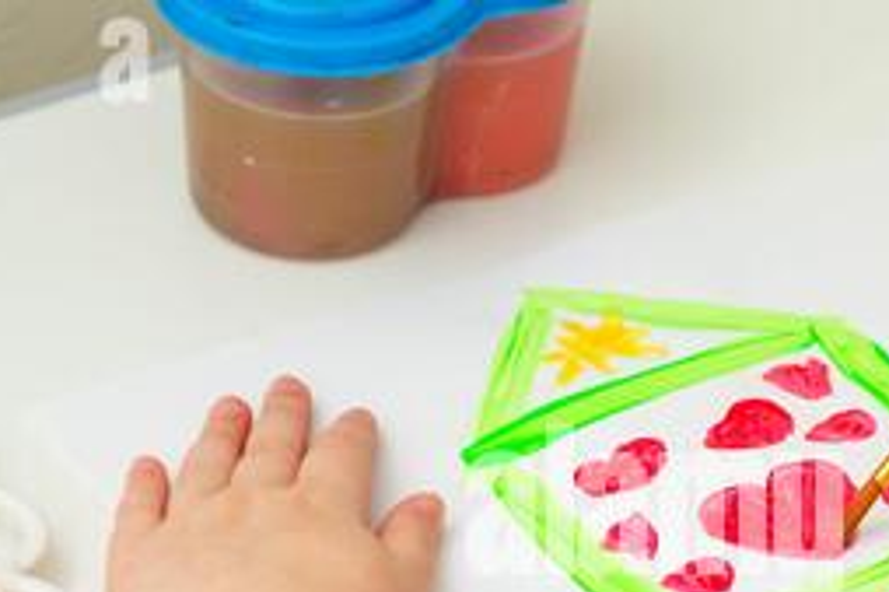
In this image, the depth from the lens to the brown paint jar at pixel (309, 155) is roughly 91.8 centimetres.
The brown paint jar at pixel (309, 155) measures 6.0 centimetres across.
